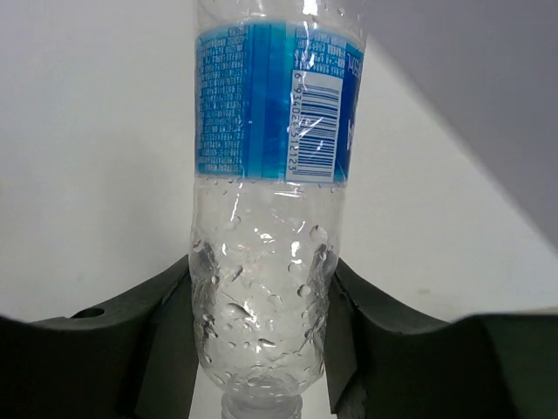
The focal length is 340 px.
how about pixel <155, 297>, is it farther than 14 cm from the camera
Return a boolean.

False

